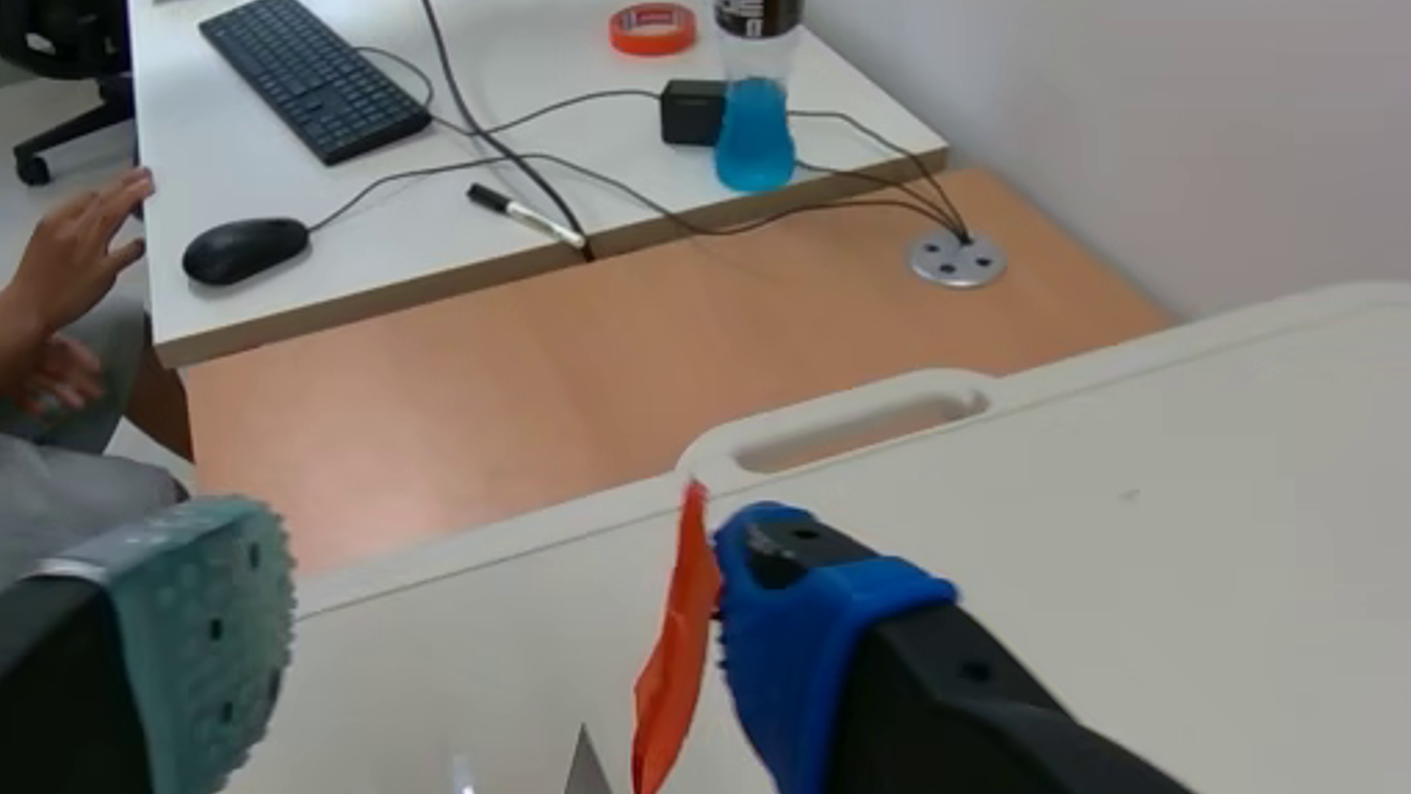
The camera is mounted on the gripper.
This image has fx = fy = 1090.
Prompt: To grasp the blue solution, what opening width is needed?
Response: 0.058 m

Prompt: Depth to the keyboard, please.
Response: 1.101 m

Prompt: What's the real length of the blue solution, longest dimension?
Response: 0.090 m

